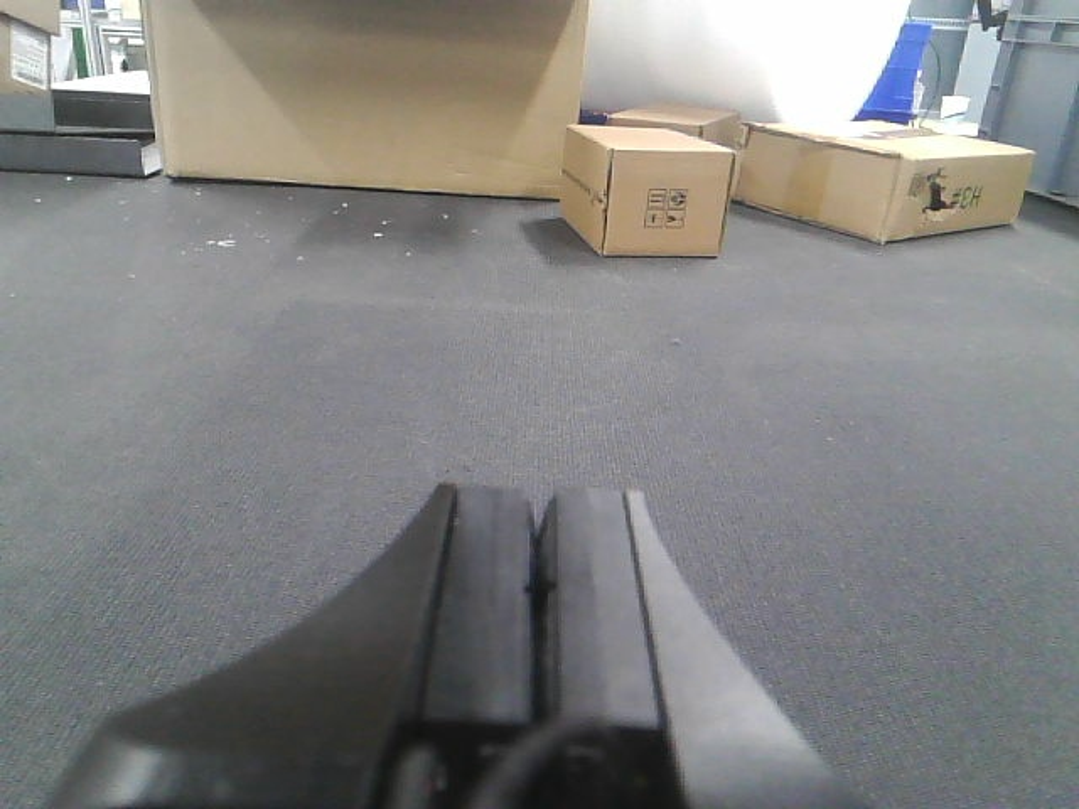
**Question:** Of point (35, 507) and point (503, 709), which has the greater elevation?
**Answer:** Point (503, 709)

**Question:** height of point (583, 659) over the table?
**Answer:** 14.3 centimeters

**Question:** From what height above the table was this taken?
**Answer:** 20.2 centimeters

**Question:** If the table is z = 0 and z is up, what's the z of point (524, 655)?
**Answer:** 14.1 centimeters

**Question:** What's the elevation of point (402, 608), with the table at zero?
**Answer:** 14.4 centimeters

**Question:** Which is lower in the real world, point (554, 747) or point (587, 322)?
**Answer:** Point (587, 322)

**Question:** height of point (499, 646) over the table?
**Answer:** 14.2 centimeters

